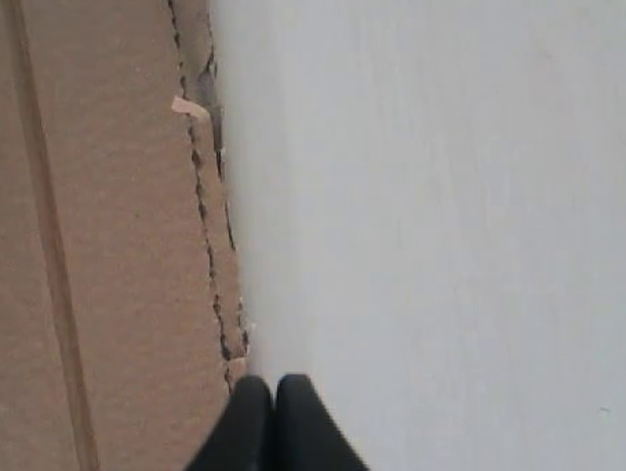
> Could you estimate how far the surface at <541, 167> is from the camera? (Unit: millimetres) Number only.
242
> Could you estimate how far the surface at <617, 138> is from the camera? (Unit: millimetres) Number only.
239
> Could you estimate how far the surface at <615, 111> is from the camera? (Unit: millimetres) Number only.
238
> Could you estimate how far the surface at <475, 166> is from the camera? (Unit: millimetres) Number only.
244
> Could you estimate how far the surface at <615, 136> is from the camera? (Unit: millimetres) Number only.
239
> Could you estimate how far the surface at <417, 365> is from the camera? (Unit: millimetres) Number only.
252
